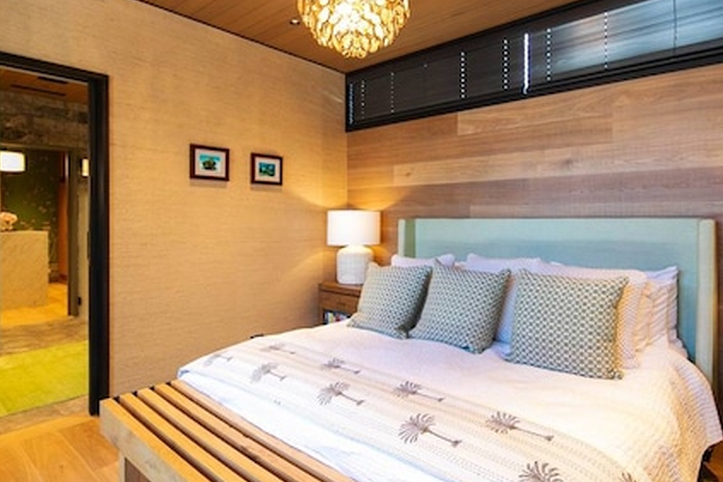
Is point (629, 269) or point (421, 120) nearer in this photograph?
point (629, 269)

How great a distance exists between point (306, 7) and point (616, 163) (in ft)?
6.73

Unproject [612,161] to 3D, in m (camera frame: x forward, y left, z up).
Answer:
(2.80, -1.53, 0.49)

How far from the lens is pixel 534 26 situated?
3.04 m

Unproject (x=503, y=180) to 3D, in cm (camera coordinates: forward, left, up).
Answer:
(330, -101, 43)

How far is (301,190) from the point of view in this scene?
400 cm

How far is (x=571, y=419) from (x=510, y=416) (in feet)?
0.63

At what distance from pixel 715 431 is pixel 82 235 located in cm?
617

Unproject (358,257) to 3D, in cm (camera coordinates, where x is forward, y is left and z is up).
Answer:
(386, 2, -13)

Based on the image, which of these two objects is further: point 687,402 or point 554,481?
point 687,402

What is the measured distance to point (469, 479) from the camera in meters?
1.19

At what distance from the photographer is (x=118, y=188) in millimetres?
2985

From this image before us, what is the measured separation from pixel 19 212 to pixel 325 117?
5397mm

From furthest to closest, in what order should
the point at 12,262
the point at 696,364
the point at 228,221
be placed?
the point at 12,262 > the point at 228,221 > the point at 696,364

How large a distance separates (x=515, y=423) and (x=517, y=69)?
2516 millimetres

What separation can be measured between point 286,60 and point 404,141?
116cm

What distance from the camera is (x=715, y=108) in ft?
8.01

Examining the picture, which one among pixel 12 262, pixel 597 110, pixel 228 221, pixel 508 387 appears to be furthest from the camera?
pixel 12 262

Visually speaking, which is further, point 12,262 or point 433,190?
point 12,262

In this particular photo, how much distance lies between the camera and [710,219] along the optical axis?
242cm

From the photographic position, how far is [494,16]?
3072mm

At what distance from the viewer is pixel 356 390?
1722mm

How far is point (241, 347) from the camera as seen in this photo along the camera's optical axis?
226cm
